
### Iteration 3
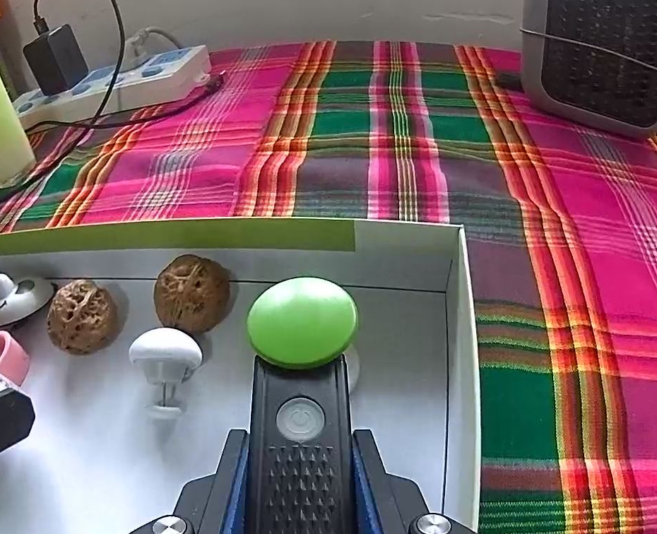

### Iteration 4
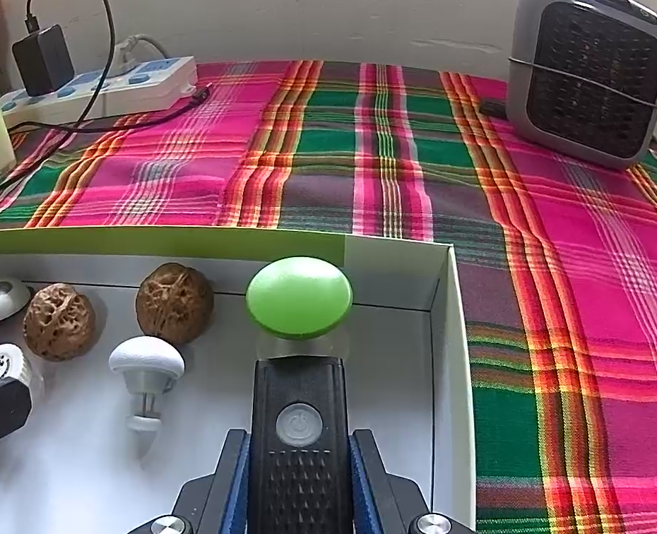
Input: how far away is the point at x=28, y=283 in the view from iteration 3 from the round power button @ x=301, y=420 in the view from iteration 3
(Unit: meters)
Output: 0.154 m
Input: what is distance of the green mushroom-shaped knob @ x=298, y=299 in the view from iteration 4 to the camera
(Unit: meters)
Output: 0.132 m
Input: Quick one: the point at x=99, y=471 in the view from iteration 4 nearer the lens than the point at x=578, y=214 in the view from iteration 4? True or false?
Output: true
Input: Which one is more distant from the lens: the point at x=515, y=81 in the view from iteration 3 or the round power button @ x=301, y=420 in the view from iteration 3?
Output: the point at x=515, y=81 in the view from iteration 3
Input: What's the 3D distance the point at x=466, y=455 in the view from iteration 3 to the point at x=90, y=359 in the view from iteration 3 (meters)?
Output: 0.149 m
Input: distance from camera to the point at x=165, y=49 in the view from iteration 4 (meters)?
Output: 0.473 m
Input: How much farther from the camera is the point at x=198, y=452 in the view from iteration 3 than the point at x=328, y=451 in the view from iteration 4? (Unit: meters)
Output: 0.030 m
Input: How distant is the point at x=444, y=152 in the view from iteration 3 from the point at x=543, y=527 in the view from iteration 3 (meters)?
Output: 0.194 m
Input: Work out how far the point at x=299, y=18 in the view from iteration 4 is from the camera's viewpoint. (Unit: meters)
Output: 0.448 m
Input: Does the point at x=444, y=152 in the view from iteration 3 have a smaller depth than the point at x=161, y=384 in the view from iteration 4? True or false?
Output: false
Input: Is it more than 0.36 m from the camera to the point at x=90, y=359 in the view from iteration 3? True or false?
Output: false
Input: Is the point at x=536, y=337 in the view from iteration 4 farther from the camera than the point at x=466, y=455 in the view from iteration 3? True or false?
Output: true
